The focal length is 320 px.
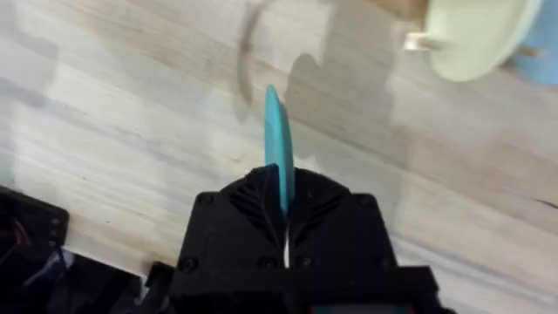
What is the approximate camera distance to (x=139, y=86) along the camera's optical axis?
1.154ft

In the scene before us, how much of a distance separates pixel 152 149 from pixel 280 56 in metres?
0.190

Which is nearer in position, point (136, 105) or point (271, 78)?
point (271, 78)

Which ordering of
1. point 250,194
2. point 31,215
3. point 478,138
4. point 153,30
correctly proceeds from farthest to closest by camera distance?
point 31,215, point 478,138, point 153,30, point 250,194

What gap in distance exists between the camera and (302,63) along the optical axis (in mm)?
330

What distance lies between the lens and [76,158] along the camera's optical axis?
39.5 cm

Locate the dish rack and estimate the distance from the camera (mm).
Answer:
(417, 41), 299 mm

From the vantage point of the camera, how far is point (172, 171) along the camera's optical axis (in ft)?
1.294

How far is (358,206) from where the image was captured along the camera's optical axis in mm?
146

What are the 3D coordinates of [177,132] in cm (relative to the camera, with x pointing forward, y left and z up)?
(37.2, 12.3, 2.4)

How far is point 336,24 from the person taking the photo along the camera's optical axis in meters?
0.312

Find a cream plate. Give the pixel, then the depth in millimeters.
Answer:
[475,35], 237 millimeters

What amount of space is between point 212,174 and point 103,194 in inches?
5.98

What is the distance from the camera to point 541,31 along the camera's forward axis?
261 mm

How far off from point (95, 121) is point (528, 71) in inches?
17.38

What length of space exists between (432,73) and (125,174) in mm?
374

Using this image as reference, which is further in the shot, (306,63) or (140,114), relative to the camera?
(140,114)

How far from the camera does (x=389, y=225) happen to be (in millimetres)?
408

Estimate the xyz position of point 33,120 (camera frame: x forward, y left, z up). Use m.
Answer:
(0.378, 0.296, 0.038)
